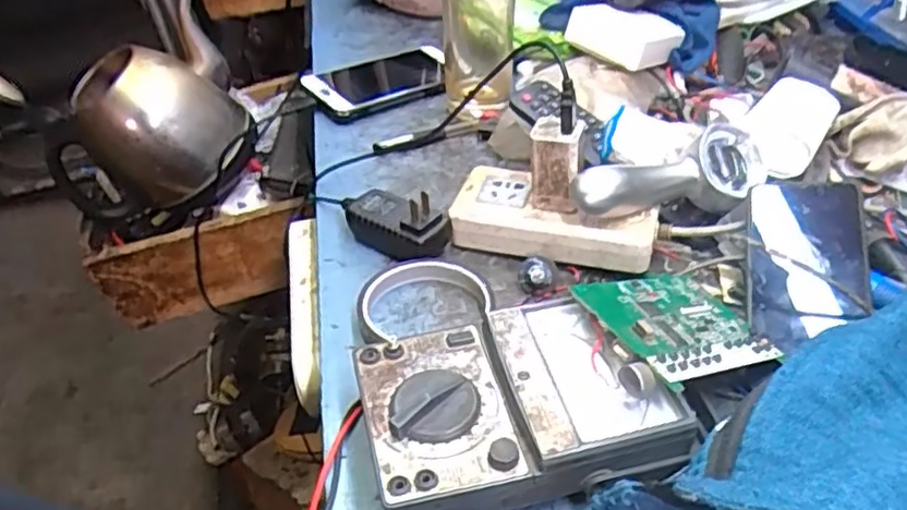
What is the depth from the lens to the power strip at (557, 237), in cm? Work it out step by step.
Edges: (450, 205), (655, 238)
Actual size parallel to the image plane ~ 15.2 cm
Apparent size = sqrt((655 - 450)**2 + (238 - 205)**2) = 208 px
Focal length ~ 720 px
Depth = focal length * actual size / apparent size = 720 * 15.2 / 208 = 52.6 cm
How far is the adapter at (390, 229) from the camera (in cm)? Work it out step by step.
Edges: (347, 223), (451, 227)
Actual size parallel to the image plane ~ 7.5 cm
Apparent size = sqrt((451 - 347)**2 + (227 - 223)**2) = 104 px
Depth = focal length * actual size / apparent size = 720 * 7.5 / 104 = 51.9 cm
